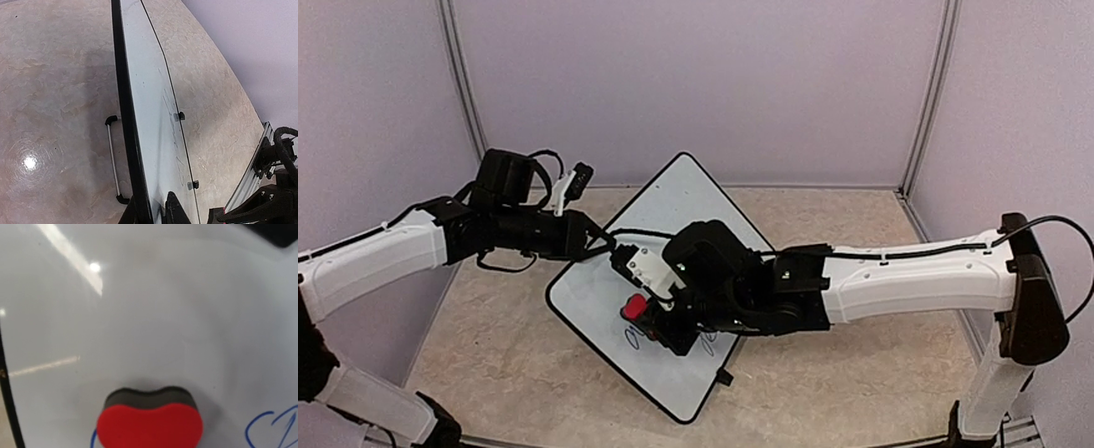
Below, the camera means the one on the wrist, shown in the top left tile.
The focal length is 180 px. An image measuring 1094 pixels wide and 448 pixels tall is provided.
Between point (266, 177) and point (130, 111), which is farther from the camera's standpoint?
point (266, 177)

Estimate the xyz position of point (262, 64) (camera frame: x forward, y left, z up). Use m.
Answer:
(0.623, -0.470, 0.194)

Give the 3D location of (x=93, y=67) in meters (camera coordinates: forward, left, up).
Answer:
(0.345, 0.112, 0.090)

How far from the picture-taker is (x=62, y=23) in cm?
33.9

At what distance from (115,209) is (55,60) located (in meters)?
0.29

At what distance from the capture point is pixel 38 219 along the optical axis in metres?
0.20

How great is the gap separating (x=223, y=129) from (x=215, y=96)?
0.11 meters

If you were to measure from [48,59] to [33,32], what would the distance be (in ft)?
0.27

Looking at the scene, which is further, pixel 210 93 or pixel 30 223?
pixel 210 93

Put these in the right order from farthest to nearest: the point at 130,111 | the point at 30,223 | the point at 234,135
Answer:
the point at 234,135
the point at 30,223
the point at 130,111

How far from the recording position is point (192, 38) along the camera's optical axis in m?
0.59

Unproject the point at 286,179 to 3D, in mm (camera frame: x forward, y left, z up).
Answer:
(145, -149, -74)

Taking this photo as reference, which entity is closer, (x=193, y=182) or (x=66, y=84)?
(x=66, y=84)

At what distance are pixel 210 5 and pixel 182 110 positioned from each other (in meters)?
0.56

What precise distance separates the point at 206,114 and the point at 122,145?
260 mm

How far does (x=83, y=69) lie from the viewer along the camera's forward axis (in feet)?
1.08

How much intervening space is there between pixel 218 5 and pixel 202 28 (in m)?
0.14

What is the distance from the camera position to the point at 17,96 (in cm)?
24.6

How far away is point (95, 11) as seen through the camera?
1.317 ft

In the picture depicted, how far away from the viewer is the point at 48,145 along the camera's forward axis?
9.92 inches

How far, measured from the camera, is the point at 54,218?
213 mm

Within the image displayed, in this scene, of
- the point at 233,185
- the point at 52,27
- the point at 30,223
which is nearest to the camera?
the point at 30,223

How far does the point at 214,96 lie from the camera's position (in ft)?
1.73
